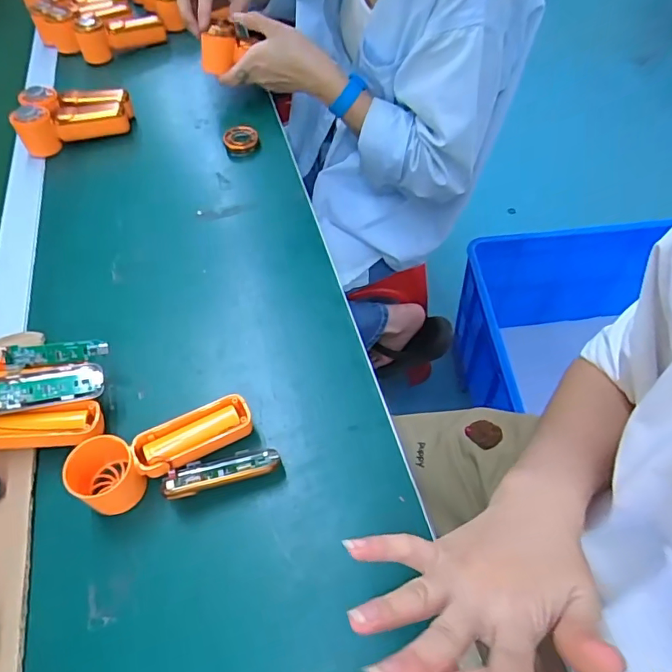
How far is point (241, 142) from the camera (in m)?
0.590
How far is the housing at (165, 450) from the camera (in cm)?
36.1
